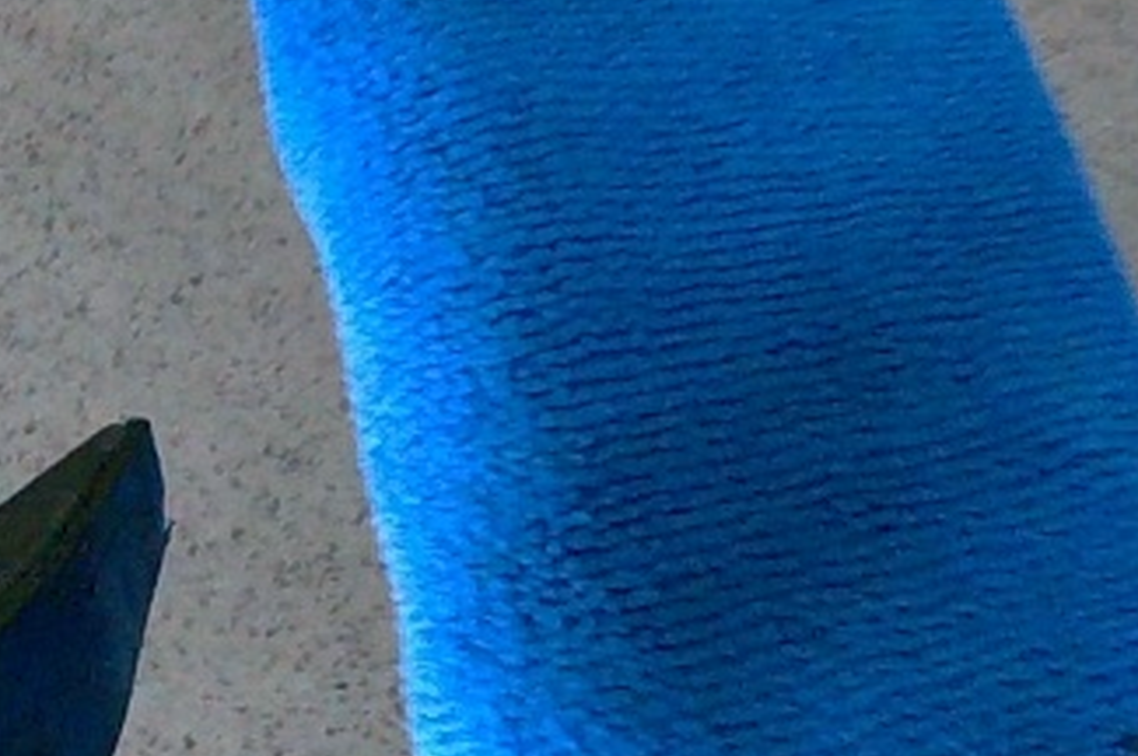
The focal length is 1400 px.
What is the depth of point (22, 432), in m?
0.331
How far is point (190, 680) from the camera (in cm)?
29.9
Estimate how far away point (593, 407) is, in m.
0.138
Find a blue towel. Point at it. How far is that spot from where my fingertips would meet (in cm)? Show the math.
Where the fingertips would meet: at (702, 483), depth ≈ 10.2 cm
Blue towel: at (842, 659), depth ≈ 13.2 cm
Ahead = object depth - fingertip depth = 13.2 - 10.2 = 3.0 cm
Right of the fingertips ≈ 1.6 cm
Down from the fingertips ≈ 2.3 cm
Total distance = √(ahead² + right² + down²) = √(3.0² + 1.6² + 2.3²) = 4.1 cm
